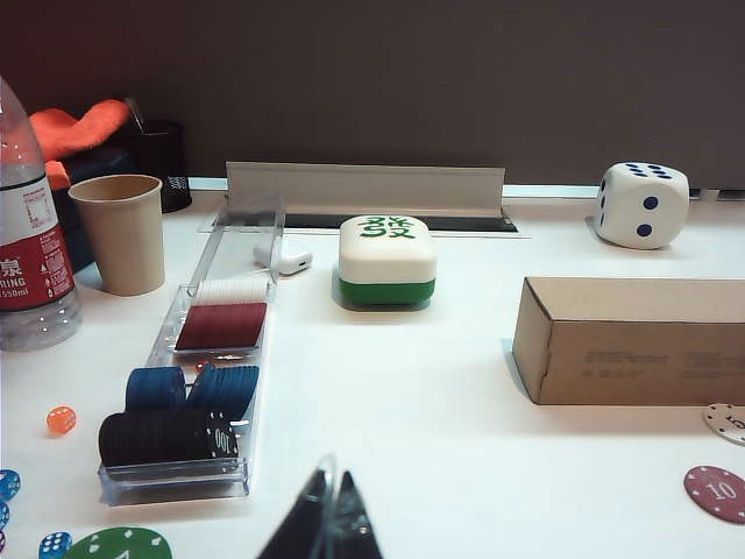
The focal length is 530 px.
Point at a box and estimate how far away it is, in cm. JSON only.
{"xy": [636, 339], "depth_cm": 34.3}
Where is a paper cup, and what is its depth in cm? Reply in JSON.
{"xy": [118, 231], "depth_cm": 44.9}
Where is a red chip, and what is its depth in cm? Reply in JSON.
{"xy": [715, 493], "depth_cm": 29.9}
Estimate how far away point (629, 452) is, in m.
0.327
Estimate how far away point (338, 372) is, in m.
0.391
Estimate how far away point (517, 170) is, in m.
0.744
